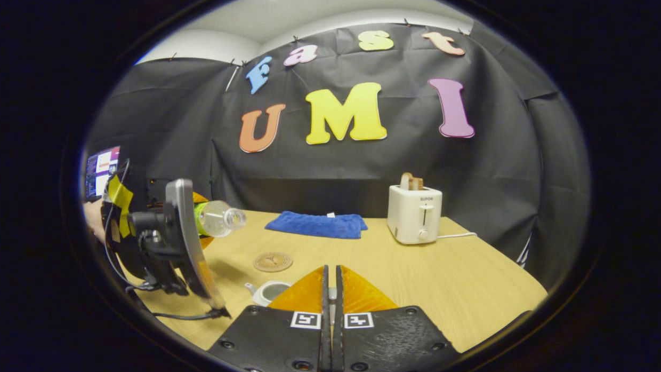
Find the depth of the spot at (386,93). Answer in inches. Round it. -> 25in.
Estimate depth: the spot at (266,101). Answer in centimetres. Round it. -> 93cm.
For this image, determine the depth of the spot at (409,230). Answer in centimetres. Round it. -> 42cm.
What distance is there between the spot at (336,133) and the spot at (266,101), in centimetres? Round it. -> 57cm.
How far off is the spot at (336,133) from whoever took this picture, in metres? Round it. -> 0.75m.
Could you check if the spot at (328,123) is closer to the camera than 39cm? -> No.
